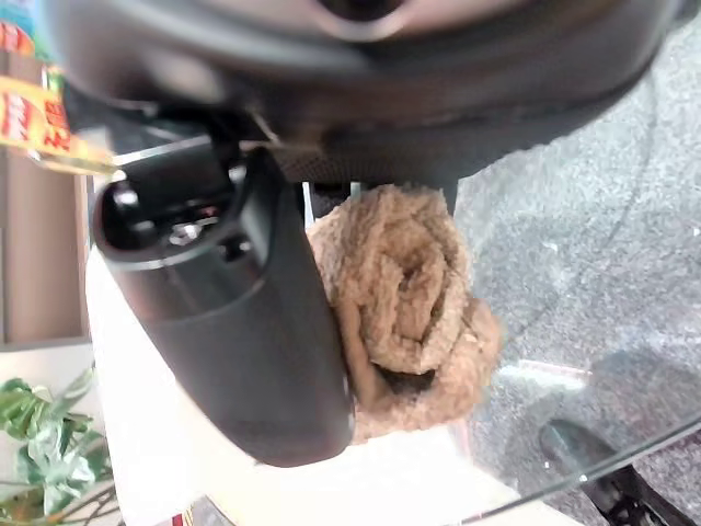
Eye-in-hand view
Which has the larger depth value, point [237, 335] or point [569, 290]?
point [569, 290]
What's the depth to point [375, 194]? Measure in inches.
3.1
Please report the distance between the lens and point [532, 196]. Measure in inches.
19.9
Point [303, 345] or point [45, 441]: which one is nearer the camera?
point [303, 345]
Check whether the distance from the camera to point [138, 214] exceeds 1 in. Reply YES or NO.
YES.
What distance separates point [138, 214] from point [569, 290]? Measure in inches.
21.5
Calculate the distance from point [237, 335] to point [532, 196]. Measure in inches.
21.7
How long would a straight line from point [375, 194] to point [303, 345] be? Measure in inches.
1.5
